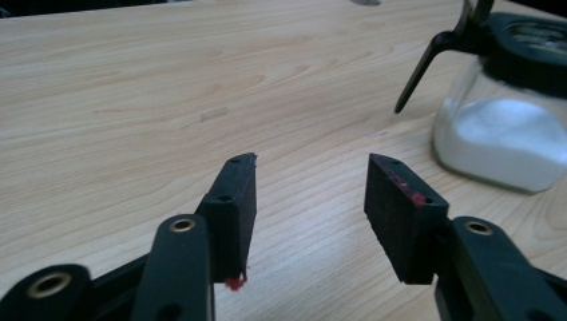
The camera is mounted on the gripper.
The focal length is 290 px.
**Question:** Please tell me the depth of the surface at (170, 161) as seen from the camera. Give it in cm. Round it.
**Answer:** The estimated depth of the surface at (170, 161) from the camera is 19 centimetres.

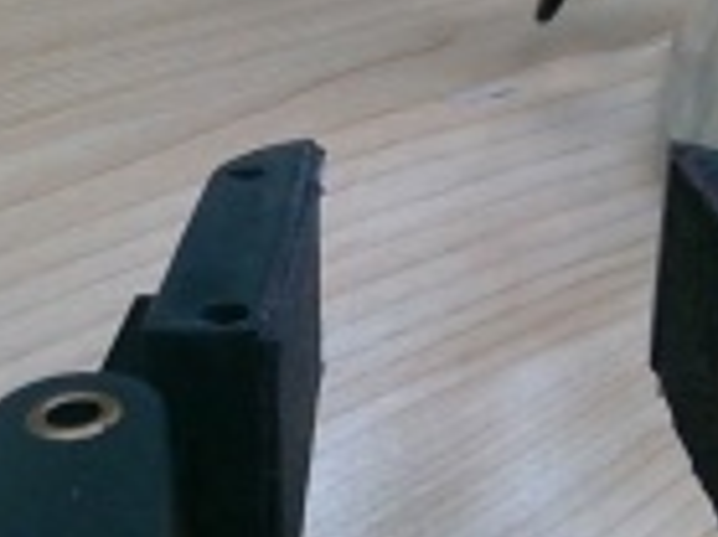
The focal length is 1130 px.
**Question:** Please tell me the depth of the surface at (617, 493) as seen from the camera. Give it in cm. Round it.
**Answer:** The estimated depth of the surface at (617, 493) from the camera is 17 centimetres.

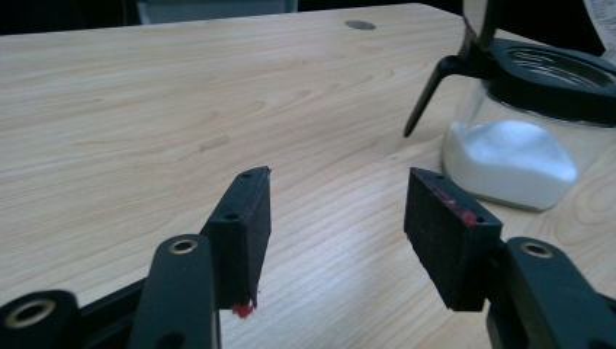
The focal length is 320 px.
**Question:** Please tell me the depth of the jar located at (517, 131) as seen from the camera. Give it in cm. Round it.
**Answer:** The estimated depth of the jar located at (517, 131) from the camera is 18 centimetres.

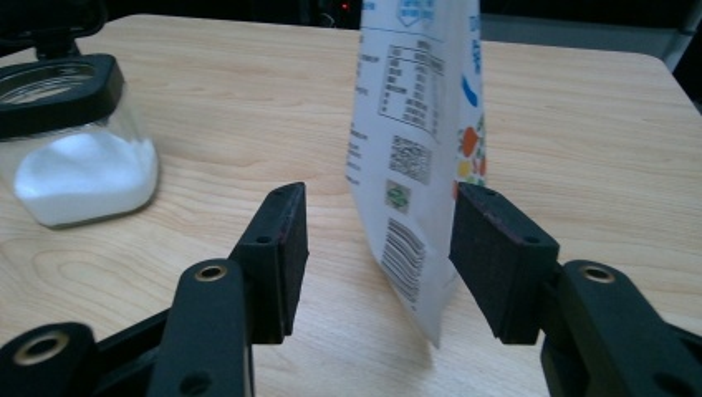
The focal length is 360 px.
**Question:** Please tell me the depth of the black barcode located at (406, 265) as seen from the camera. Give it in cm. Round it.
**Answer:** The estimated depth of the black barcode located at (406, 265) from the camera is 15 centimetres.

